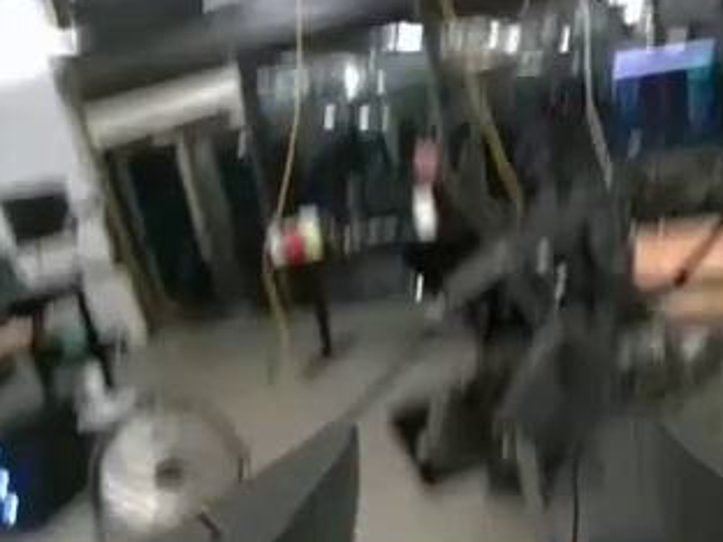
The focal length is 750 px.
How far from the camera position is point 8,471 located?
350.1cm

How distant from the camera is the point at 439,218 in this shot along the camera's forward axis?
4.37 m

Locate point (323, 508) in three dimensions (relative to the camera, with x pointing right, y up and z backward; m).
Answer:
(-0.004, -0.026, -0.082)

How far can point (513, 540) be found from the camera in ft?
7.87

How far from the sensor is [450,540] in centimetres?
250.9

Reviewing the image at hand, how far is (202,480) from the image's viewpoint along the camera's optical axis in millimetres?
2930

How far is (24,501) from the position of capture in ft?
11.58

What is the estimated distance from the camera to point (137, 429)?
2.96m

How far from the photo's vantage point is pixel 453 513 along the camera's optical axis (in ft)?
8.85

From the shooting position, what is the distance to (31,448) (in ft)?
11.75
